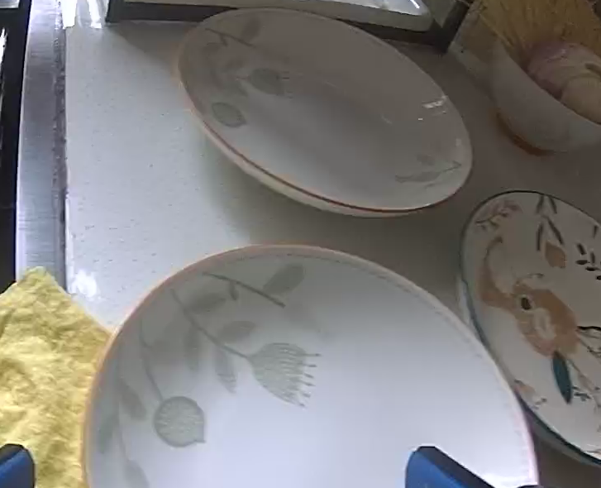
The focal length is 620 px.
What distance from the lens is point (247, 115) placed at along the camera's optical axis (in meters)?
0.37

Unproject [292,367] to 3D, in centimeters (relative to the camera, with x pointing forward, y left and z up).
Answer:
(26.9, 0.3, -5.4)

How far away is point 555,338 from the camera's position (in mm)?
338

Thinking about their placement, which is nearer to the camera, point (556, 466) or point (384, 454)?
point (384, 454)

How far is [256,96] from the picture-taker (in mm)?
384

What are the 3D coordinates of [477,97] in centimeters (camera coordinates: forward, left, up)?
(49.9, -15.0, 12.4)

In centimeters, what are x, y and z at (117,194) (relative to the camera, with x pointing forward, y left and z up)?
(30.7, 9.2, 2.6)

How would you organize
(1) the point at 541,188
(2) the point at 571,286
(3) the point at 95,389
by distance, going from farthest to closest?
(1) the point at 541,188 > (2) the point at 571,286 > (3) the point at 95,389

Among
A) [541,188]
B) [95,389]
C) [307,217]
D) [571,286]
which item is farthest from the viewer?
[541,188]

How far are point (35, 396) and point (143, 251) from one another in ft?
0.30

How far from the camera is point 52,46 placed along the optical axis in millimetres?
369

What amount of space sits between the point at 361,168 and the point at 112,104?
6.02 inches

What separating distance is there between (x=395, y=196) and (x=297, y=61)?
0.13m

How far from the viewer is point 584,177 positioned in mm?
487

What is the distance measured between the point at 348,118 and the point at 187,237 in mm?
155

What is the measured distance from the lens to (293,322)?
10.86 inches

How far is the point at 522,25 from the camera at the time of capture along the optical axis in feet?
1.39

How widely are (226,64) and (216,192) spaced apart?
0.334ft

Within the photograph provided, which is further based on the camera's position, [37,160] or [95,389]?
[37,160]

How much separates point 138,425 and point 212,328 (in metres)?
0.05

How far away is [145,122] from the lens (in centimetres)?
34.7

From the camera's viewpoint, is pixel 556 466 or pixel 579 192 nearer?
pixel 556 466

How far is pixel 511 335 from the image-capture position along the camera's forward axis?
0.33m
